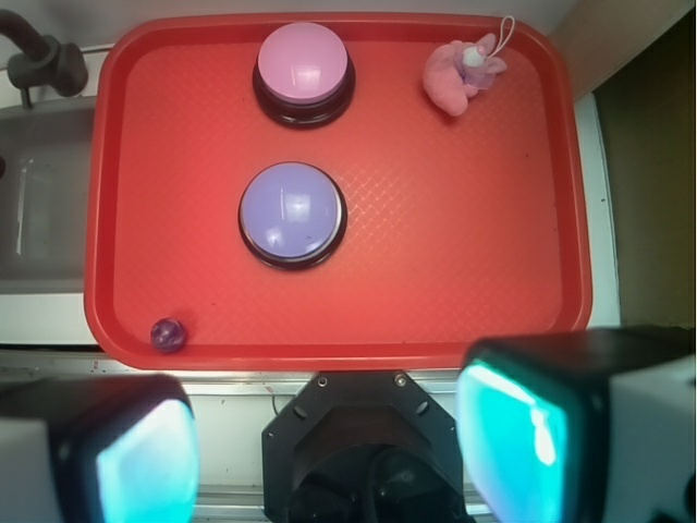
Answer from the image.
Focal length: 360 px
[request] Tell me how far into the scene pixel column 552, row 179 sits, measured from the camera.
A) 0.14 metres
B) 0.07 metres
C) 0.30 metres
[reply] C) 0.30 metres
[request] Tell me how far into the scene pixel column 124, row 162 sits, measured from the camera.
A) 0.30 metres
B) 0.18 metres
[reply] A) 0.30 metres
[request] Pixel column 124, row 162 to pixel column 479, row 31, how far?
A) 1.39 metres
B) 0.16 metres
C) 0.33 metres
D) 0.68 metres
[reply] C) 0.33 metres
